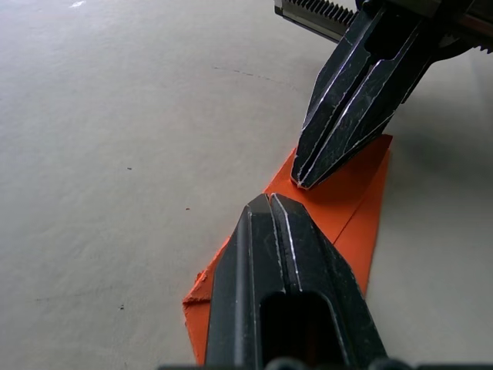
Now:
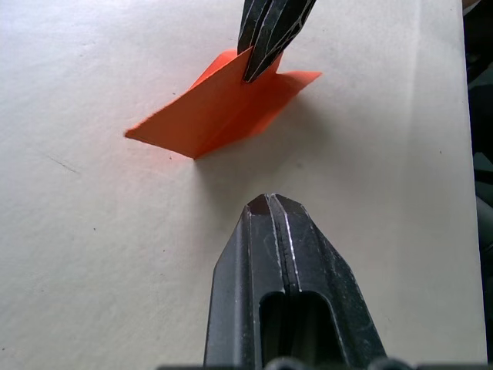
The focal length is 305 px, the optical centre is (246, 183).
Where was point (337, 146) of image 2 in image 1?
[412, 225]
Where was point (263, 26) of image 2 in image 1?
moved
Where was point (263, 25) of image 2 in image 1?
moved
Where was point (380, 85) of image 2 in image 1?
[444, 109]
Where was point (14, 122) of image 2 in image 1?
out of view
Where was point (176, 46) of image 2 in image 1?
[133, 89]
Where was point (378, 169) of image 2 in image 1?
[490, 259]
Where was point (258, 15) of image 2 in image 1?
moved
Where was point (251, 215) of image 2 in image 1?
on the gripper
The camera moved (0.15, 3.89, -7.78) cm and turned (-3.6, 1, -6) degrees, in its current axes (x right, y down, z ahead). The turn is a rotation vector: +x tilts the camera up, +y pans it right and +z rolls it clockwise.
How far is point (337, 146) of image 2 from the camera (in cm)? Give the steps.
Match in image 1: (412, 225)
Lens distortion: small
Corrected for the turn = (412, 225) rotated by (3.6, -1, 6) degrees = (400, 222)
Disparity in y = 222 - 146 = 76 px
Pixels from centre = 222 - 183 = 39 px
Depth = (focal length * move down - pixels from centre * move ahead) / disparity = (305 * 3.89 - 39 * (-7.78)) / 76 = (1186.45 - (-303.42)) / 76 = 1489.87 / 76 = 19.6 cm
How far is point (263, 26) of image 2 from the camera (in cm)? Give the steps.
Match in image 1: it moved, so can't triangulate
Depth: about 14.9 cm
